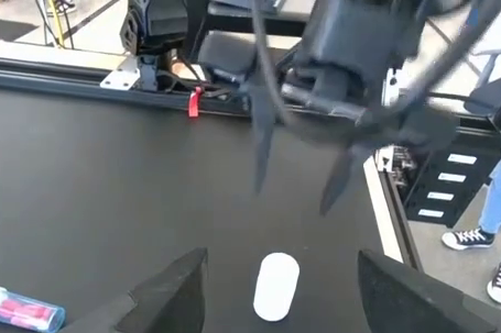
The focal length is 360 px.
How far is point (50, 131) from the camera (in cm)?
50.3
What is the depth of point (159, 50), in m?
0.541
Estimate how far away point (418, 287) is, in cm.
7.8
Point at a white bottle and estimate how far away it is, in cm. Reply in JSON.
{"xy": [276, 281], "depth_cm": 28.7}
